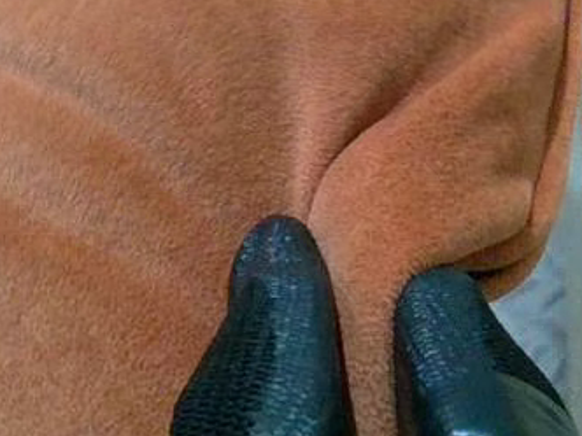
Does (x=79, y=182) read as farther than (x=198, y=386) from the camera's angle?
Yes

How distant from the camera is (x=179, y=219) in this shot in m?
0.108

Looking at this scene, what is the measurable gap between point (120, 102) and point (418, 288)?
59 millimetres

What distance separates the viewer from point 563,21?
0.125 meters

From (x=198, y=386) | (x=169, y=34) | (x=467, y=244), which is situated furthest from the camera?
(x=169, y=34)

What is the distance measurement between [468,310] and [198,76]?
2.38 inches

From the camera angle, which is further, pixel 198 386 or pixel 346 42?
pixel 346 42

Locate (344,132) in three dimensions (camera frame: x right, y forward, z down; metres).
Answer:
(0.008, 0.110, -0.013)

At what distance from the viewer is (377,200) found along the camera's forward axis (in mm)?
96

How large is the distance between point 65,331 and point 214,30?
0.053m

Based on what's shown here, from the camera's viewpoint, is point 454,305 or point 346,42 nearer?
point 454,305

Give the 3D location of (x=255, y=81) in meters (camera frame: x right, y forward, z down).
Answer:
(-0.006, 0.114, -0.022)

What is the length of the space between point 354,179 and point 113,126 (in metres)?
0.040

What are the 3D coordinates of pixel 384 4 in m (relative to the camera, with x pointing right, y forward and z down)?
(0.016, 0.117, -0.036)

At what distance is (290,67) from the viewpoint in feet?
0.376

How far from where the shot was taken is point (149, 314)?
0.329 feet

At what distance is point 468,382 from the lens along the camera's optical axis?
0.219 feet

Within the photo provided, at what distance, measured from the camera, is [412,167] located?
0.099m

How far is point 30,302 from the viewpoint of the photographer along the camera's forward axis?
0.330 ft

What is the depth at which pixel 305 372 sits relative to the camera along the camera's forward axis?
6.6 centimetres

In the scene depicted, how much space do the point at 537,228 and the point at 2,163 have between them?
3.31 inches

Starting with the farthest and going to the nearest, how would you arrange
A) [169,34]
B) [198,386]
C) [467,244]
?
[169,34] > [467,244] > [198,386]

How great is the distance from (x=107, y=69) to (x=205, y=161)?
0.023m
